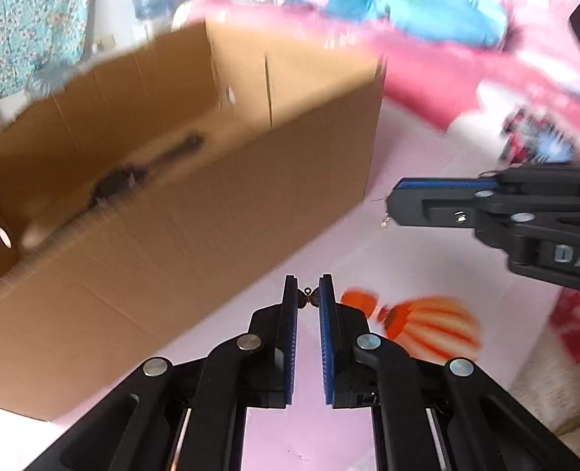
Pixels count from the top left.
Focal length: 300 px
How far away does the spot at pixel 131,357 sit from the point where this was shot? 15.5 centimetres
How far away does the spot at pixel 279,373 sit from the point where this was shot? 6.9 centimetres
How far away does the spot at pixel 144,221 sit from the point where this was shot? 10.3 centimetres
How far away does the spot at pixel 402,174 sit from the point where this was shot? 24.2 centimetres
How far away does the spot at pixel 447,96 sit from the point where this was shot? 28.6 centimetres
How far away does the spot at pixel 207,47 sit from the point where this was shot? 26.7 centimetres
